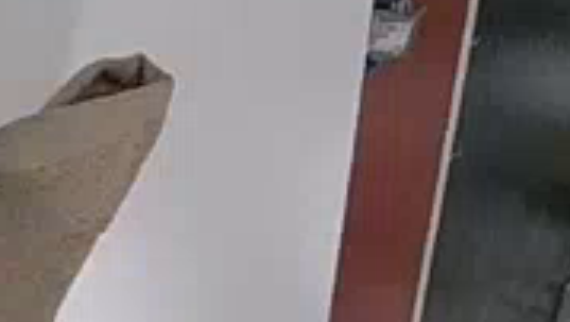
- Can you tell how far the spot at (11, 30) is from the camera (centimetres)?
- approximately 32.3 cm
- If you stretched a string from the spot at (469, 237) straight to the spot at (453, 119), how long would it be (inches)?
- approximately 31.7 in
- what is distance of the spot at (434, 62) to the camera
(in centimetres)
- approximately 289.2 cm
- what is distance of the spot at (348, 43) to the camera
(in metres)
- approximately 0.593 m
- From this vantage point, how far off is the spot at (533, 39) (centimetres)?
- approximately 381.8 cm
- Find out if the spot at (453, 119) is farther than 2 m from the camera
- yep
